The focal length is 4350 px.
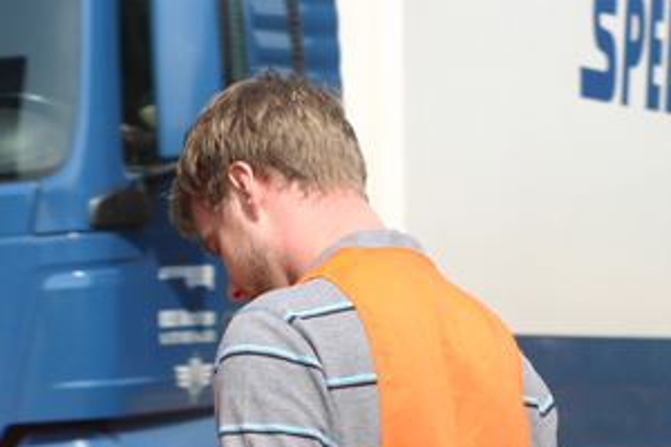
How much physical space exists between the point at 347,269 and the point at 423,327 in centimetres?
12

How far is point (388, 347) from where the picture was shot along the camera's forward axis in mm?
5533

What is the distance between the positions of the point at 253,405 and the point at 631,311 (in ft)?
41.0

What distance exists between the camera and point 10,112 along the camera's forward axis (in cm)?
1299

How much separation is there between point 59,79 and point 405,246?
7.22 meters

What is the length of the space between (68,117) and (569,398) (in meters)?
4.47

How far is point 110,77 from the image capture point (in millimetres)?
13005

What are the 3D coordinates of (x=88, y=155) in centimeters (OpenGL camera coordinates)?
(-73, 20, -1286)

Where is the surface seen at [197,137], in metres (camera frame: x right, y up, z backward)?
(-0.19, 0.12, -5.88)

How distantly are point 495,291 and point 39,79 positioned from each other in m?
3.53

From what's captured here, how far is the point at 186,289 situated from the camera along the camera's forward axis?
1335 centimetres

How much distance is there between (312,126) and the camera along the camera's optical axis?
576 cm

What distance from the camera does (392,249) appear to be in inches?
226

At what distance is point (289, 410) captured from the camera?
5.42 metres

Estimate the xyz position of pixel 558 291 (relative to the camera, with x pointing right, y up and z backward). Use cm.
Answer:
(86, -27, -1694)

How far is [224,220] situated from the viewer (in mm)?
5835

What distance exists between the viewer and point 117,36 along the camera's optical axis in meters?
13.1
